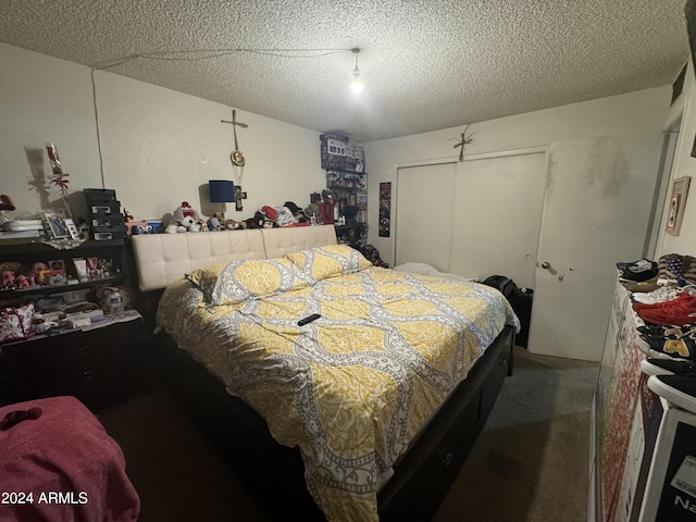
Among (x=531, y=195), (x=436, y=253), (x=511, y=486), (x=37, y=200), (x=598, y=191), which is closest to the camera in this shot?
(x=511, y=486)

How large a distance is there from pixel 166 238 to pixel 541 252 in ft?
11.4

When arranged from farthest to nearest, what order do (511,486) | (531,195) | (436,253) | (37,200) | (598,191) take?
(436,253) → (531,195) → (598,191) → (37,200) → (511,486)

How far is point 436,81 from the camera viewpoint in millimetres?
2299

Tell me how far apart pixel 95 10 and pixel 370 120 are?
2.39 metres

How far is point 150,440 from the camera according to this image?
5.91ft

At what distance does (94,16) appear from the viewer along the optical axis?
1554mm

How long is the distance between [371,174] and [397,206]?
645 millimetres

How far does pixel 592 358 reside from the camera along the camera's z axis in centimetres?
279

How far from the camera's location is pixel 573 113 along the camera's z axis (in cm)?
275

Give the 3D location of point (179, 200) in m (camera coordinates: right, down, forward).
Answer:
(-1.54, -0.55, 2.62)

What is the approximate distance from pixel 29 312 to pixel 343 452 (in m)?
2.09

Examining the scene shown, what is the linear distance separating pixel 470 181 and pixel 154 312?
3.56 metres

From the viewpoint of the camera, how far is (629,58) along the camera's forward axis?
6.33ft

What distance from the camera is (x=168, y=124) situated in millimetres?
2494

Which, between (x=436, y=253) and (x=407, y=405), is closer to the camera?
(x=407, y=405)

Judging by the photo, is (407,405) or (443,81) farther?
(443,81)

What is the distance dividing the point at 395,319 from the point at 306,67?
6.23 feet

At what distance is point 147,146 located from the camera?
2402 mm

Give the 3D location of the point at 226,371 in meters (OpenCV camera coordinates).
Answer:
(-0.65, 0.59, 1.54)

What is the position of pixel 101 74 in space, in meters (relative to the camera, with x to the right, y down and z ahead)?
(-1.84, -1.40, 2.14)

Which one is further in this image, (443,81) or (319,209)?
(319,209)

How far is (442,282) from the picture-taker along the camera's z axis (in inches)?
104
